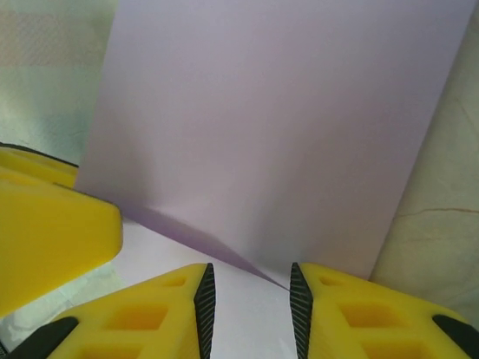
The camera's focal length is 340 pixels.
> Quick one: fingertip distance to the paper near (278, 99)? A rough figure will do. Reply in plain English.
Straight-line range from the fingertips to the paper near (278, 99): 2 in.
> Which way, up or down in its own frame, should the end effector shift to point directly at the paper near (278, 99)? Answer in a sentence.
In the gripper frame, the vertical direction toward the paper near (278, 99) is up.
